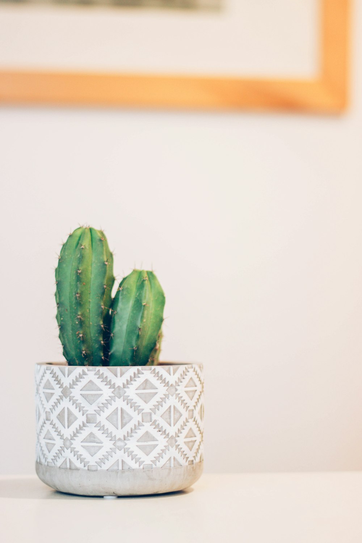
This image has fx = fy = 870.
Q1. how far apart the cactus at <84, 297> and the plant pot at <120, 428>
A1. The plant pot at <120, 428> lies at a distance from the cactus at <84, 297> of about 8.5 centimetres.

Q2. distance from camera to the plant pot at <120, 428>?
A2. Along the camera's viewing axis, the plant pot at <120, 428> is 53.7 centimetres out.

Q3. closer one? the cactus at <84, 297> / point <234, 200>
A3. Comparing the cactus at <84, 297> with point <234, 200>, the nearer to the camera is the cactus at <84, 297>.

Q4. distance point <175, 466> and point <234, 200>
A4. Taking depth into account, point <175, 466> and point <234, 200> are 30.9 centimetres apart.

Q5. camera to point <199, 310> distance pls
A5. Point <199, 310> is at a depth of 77.6 centimetres.

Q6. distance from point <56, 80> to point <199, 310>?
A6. In the real scene, point <56, 80> and point <199, 310> are separated by 23.7 centimetres, point to point.

